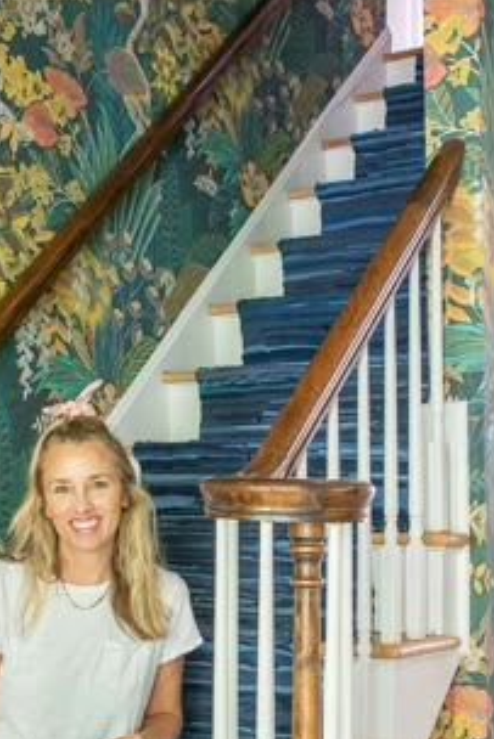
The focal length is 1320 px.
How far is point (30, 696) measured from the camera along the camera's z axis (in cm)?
216

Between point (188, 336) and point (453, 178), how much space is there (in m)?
1.10

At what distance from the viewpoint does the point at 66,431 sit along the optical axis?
2.26 metres

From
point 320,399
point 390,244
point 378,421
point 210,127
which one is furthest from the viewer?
point 210,127

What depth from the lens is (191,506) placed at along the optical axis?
316 cm

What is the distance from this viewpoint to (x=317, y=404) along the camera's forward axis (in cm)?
207

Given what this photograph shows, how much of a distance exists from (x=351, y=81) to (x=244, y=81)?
682 mm

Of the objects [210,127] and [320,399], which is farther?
[210,127]

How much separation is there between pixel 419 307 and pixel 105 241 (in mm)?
991

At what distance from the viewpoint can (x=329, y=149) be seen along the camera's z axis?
14.1 feet

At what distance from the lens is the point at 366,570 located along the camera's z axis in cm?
215

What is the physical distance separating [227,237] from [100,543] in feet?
5.80

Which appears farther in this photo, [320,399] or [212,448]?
[212,448]

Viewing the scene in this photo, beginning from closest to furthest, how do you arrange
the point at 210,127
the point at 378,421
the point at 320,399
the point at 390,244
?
1. the point at 320,399
2. the point at 390,244
3. the point at 378,421
4. the point at 210,127

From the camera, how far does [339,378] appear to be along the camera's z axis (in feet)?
7.07

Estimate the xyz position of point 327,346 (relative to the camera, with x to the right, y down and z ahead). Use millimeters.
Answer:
(133, -37, 2206)

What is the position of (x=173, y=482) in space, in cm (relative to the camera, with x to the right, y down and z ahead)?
(-18, 28, 323)

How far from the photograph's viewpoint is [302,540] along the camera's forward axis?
69.6 inches

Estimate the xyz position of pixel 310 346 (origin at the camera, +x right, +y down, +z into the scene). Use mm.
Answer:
(167, -59, 3524)

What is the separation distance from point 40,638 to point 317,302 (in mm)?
1653

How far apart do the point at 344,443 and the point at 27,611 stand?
1.16 m

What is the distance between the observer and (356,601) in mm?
2377

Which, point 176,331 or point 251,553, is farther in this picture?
point 176,331
